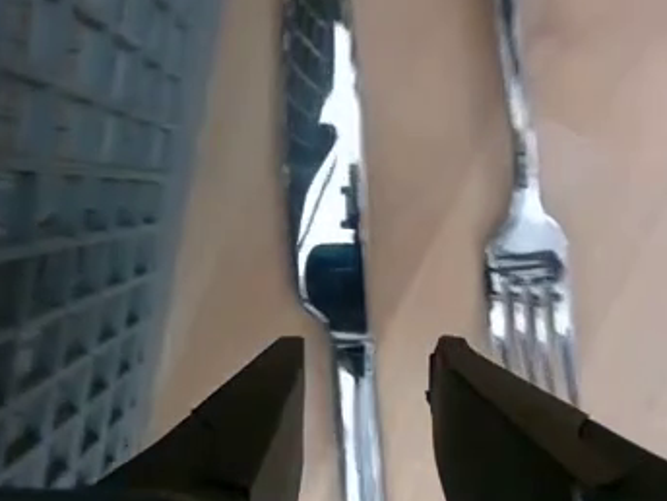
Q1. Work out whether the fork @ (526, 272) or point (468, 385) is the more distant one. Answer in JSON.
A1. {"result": "fork @ (526, 272)"}

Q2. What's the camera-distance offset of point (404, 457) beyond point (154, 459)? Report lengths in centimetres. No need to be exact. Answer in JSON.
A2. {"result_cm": 10}

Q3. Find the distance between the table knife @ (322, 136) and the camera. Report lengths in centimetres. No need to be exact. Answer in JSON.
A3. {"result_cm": 16}

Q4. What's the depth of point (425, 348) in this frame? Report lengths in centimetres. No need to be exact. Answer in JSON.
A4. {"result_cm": 17}

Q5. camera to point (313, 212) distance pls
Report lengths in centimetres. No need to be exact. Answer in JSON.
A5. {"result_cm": 16}

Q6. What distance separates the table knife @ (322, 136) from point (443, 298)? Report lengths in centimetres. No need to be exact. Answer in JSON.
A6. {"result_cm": 5}

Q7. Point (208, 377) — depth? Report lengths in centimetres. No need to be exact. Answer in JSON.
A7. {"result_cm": 17}

